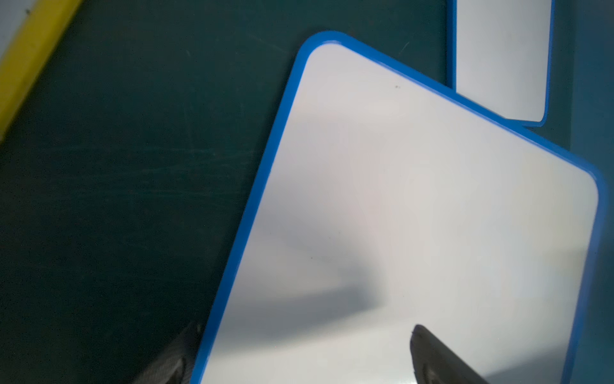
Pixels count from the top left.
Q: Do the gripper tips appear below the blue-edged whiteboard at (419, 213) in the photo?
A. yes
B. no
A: A. yes
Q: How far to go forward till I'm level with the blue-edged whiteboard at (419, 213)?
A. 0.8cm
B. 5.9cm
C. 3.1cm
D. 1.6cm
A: B. 5.9cm
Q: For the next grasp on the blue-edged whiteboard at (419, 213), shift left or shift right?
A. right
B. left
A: A. right
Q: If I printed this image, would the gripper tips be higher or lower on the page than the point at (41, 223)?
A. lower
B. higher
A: A. lower
